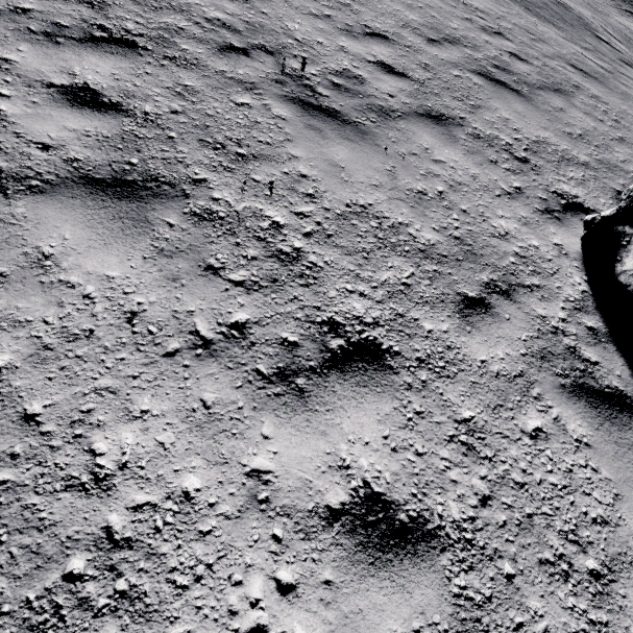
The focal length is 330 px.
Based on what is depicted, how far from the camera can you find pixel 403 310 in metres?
2.79

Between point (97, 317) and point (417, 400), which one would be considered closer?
point (97, 317)

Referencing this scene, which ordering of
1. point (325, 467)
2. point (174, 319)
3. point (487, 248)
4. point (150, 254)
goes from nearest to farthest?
point (325, 467), point (174, 319), point (150, 254), point (487, 248)

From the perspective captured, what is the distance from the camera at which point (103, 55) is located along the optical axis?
331 centimetres

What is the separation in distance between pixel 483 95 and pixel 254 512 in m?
6.72

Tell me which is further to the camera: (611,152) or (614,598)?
(611,152)

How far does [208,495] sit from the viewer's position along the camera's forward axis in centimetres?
174

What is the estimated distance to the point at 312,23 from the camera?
5047 millimetres

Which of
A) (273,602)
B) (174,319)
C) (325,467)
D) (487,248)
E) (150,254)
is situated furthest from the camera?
(487,248)

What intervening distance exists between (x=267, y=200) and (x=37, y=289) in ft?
5.98

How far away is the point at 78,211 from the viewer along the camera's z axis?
2366 mm

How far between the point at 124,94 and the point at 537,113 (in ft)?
20.9

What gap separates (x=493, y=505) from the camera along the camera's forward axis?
2143 millimetres

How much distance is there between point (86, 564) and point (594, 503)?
309 centimetres

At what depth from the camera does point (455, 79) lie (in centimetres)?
552

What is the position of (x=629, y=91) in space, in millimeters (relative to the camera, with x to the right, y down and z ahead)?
(7851, -5658, 8541)

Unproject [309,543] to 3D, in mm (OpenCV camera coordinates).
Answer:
(-40, 1194, 1753)

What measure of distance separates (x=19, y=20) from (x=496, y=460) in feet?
18.9

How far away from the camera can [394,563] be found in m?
1.82

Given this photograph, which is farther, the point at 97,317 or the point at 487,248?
the point at 487,248

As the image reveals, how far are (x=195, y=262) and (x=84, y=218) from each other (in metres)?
0.83

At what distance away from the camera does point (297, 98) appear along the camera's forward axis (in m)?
3.94

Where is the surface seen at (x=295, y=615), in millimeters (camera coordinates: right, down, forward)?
(-100, 1424, 1588)
